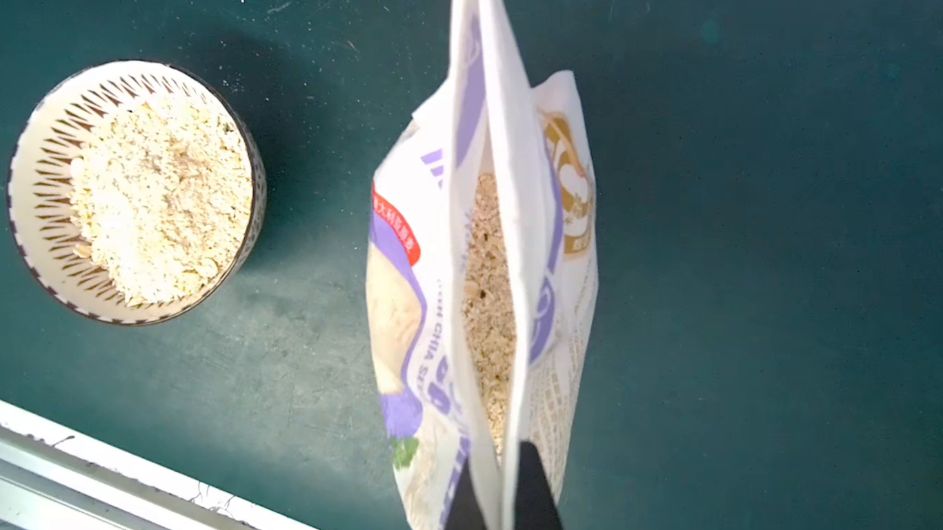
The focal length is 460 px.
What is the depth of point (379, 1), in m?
0.27
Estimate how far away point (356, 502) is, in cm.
26.8
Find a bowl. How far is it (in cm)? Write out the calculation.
Location: (111, 85)
Edges: (47, 95), (216, 288)
Size in pixels = √((216 − 47)² + (288 − 95)²) = 257 px
Actual size ≈ 11.4 cm
Distance = focal length × actual size ÷ size in pixels = 460 × 11.4 ÷ 257 = 20.4 cm
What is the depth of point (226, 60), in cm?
27.2
